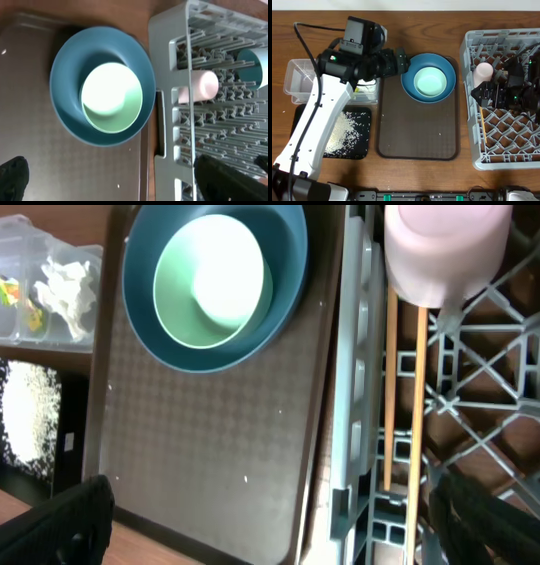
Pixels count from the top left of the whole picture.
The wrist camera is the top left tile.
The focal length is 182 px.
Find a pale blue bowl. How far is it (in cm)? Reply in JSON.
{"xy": [260, 66], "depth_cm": 46.1}
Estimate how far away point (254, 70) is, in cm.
47.9
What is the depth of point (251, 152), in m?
0.57
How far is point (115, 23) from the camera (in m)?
0.37
